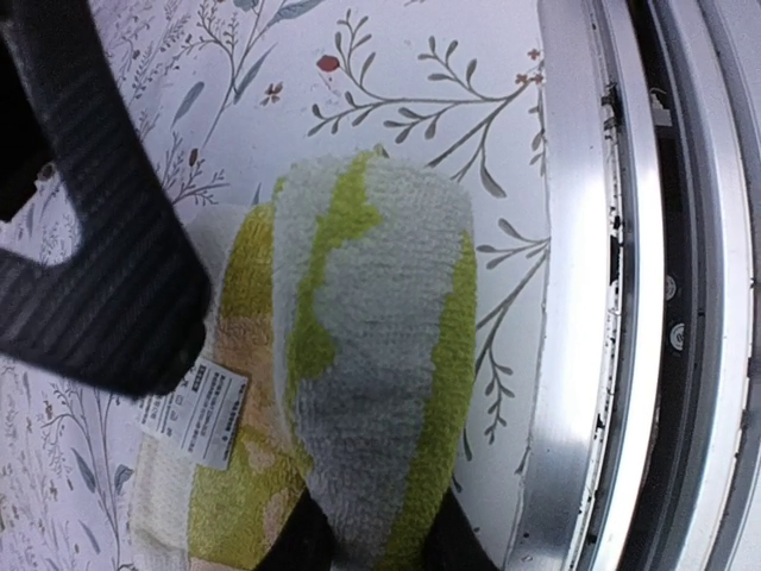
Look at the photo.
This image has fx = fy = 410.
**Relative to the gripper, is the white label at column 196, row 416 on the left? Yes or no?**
Yes

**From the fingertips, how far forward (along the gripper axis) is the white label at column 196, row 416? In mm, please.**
16 mm

